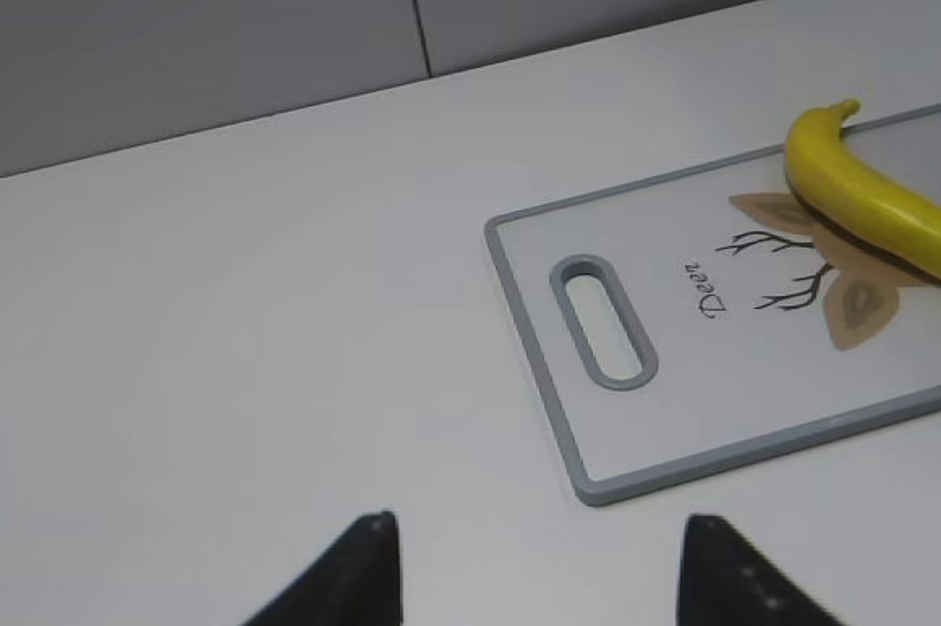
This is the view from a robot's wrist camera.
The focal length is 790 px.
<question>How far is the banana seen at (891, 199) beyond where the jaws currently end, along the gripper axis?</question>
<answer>Around 35.3 centimeters</answer>
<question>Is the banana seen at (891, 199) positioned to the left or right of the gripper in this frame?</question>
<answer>Right</answer>
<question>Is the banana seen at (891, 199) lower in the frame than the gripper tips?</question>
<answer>No</answer>
